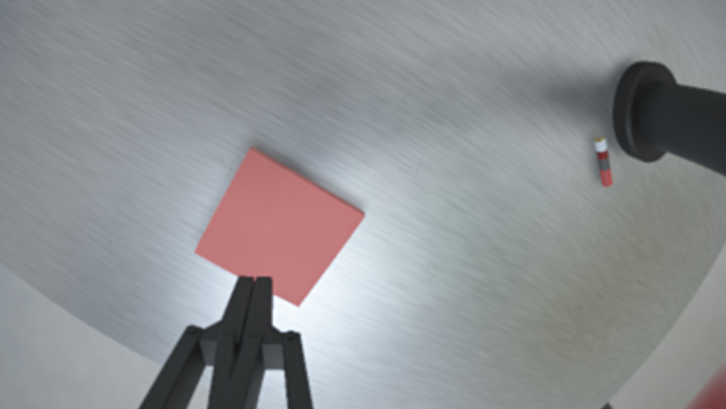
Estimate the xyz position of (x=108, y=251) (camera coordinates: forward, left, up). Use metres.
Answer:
(0.249, 0.207, -0.042)

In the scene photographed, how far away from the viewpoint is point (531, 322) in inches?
13.04

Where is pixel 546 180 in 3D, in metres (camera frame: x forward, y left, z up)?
(0.276, -0.151, 0.017)

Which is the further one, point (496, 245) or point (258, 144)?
point (496, 245)

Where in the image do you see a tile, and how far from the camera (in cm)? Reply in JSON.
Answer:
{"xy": [278, 228], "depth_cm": 25.2}

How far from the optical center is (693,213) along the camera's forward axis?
1.070 feet

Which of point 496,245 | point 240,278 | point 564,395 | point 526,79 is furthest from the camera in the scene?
point 564,395

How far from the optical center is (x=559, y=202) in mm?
286

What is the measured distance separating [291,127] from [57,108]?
7.31 inches

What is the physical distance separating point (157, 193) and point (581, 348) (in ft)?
1.526

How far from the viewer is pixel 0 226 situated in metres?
0.226

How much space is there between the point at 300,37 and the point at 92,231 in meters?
0.224

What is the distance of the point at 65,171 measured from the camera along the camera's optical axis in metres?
0.221

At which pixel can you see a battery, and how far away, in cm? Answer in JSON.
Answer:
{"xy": [603, 161], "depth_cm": 26.8}

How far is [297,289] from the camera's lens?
27.2 cm

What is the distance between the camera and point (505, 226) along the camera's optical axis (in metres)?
0.285

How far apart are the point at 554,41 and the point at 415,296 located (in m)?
0.229

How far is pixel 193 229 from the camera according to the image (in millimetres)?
252
